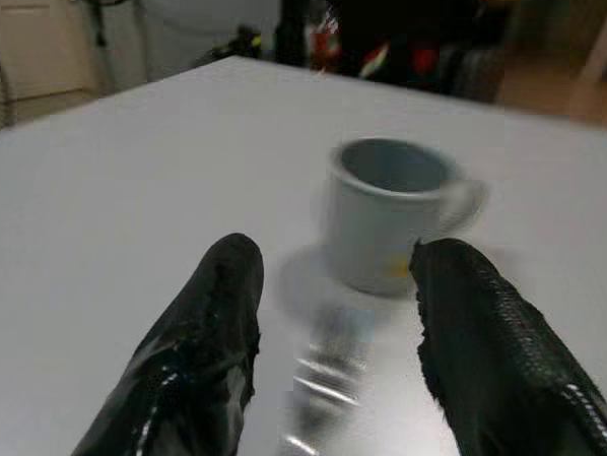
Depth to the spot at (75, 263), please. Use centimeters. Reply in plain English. Approximately 29.0 cm.
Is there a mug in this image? yes
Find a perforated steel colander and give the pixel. The camera can't see the perforated steel colander from here.
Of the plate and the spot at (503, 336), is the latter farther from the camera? I can't spot any plate.
